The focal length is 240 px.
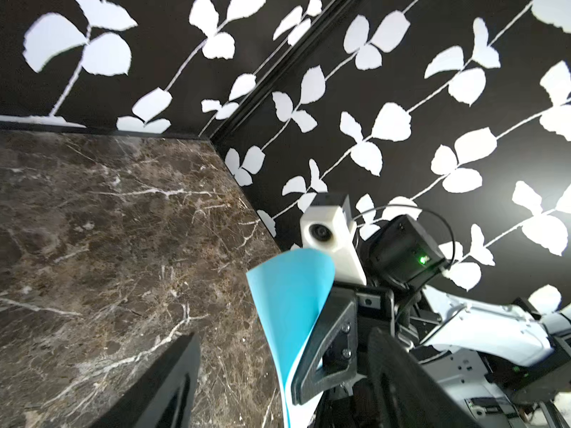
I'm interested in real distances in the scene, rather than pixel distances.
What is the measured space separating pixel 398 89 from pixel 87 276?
77.3cm

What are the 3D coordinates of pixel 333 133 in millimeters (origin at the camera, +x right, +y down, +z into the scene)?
(146, -232, 732)

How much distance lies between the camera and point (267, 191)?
0.85 metres

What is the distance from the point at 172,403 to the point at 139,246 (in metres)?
0.40

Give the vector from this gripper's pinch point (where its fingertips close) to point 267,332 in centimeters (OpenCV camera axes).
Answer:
(-1.2, 2.1, 5.5)

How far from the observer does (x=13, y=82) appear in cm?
34.1

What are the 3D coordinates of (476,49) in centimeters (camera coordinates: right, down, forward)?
(46.5, -37.4, 57.2)

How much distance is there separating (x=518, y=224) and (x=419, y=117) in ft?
1.19

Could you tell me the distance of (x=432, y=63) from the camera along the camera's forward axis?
0.61 m

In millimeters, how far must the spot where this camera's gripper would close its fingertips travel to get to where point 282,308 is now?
60

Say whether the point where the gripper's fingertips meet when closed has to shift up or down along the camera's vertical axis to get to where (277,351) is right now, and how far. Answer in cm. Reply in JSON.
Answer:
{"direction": "down", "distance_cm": 3.0}

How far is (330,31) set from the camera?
0.67m

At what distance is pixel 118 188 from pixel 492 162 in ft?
2.82

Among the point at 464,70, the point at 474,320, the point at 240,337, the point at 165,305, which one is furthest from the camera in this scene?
the point at 464,70

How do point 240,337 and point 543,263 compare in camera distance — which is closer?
point 240,337

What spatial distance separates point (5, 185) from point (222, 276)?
357 mm

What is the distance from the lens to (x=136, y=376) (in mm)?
323

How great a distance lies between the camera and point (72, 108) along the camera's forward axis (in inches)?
16.92

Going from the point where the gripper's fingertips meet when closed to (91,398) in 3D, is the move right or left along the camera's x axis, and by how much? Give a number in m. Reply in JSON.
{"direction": "left", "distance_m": 0.222}

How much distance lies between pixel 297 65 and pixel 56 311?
29.81 inches

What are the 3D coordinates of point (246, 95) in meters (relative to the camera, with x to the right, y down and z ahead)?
(-0.126, -0.357, 0.761)

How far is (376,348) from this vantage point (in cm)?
9.9

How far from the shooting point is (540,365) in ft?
1.05

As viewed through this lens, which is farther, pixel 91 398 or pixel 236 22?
pixel 236 22

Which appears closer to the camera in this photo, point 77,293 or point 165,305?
point 77,293

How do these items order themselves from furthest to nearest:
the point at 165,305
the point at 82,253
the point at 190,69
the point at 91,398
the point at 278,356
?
the point at 190,69 → the point at 165,305 → the point at 82,253 → the point at 91,398 → the point at 278,356

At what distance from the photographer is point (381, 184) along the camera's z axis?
0.72 m
